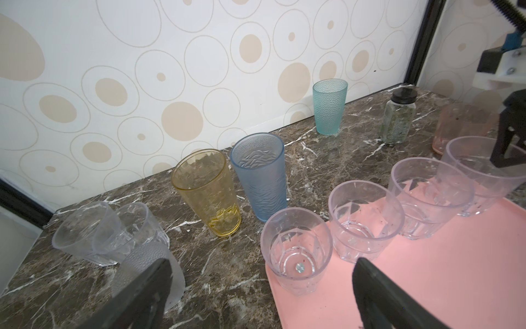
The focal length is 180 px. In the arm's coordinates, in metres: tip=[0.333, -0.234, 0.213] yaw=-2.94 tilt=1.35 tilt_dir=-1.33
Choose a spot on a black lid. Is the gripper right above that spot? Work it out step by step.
Black lid: at (404, 95)
Spot straight below the gripper: below the picture
Offset right in the picture ≈ 0.281 m
Offset up in the picture ≈ 0.322 m
Picture right, in the arm's axes = (cos(yaw), sin(yaw)) = (cos(-2.94), sin(-2.94)) = (-0.980, -0.200)
Picture up, in the arm's axes = (-sin(yaw), cos(yaw)) = (0.200, -0.980)
Move = offset right × picture right + offset up × picture up = 0.281 × (-0.980, -0.200) + 0.322 × (0.200, -0.980) = (-0.211, -0.372) m
Goal = tip + move = (0.333, -0.234) + (-0.211, -0.372) = (0.122, -0.606) m
Distance to move = √((-0.211)² + (-0.372)²) = 0.428 m
Lined up (within 0.02 m)? 0.428 ≥ 0.02, so no
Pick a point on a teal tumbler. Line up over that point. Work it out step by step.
Teal tumbler: at (326, 96)
Spot straight below the gripper: below the picture
Offset right in the picture ≈ 0.144 m
Offset up in the picture ≈ 0.378 m
Picture right, in the arm's axes = (cos(yaw), sin(yaw)) = (cos(-2.94), sin(-2.94)) = (-0.980, -0.200)
Picture up, in the arm's axes = (-sin(yaw), cos(yaw)) = (0.200, -0.980)
Move = offset right × picture right + offset up × picture up = 0.144 × (-0.980, -0.200) + 0.378 × (0.200, -0.980) = (-0.066, -0.399) m
Goal = tip + move = (0.333, -0.234) + (-0.066, -0.399) = (0.267, -0.633) m
Distance to move = √((-0.066)² + (-0.399)²) = 0.404 m
Lined up before the move (within 0.02 m)? 0.404 ≥ 0.02, so no
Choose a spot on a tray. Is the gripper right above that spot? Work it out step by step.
Tray: at (461, 271)
Spot straight below the gripper: below the picture
Offset right in the picture ≈ 0.235 m
Offset up in the picture ≈ 0.059 m
Picture right, in the arm's axes = (cos(yaw), sin(yaw)) = (cos(-2.94), sin(-2.94)) = (-0.980, -0.200)
Picture up, in the arm's axes = (-sin(yaw), cos(yaw)) = (0.200, -0.980)
Move = offset right × picture right + offset up × picture up = 0.235 × (-0.980, -0.200) + 0.059 × (0.200, -0.980) = (-0.218, -0.105) m
Goal = tip + move = (0.333, -0.234) + (-0.218, -0.105) = (0.115, -0.339) m
Distance to move = √((-0.218)² + (-0.105)²) = 0.242 m
Lined up (within 0.02 m)? 0.242 ≥ 0.02, so no
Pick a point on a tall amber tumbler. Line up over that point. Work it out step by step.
Tall amber tumbler: at (201, 189)
Spot straight below the gripper: below the picture
Offset right in the picture ≈ -0.089 m
Offset up in the picture ≈ 0.133 m
Picture right, in the arm's axes = (cos(yaw), sin(yaw)) = (cos(-2.94), sin(-2.94)) = (-0.980, -0.200)
Picture up, in the arm's axes = (-sin(yaw), cos(yaw)) = (0.200, -0.980)
Move = offset right × picture right + offset up × picture up = -0.089 × (-0.980, -0.200) + 0.133 × (0.200, -0.980) = (0.114, -0.113) m
Goal = tip + move = (0.333, -0.234) + (0.114, -0.113) = (0.447, -0.347) m
Distance to move = √(0.114² + (-0.113)²) = 0.161 m
Lined up before the move (within 0.02 m)? 0.161 ≥ 0.02, so no
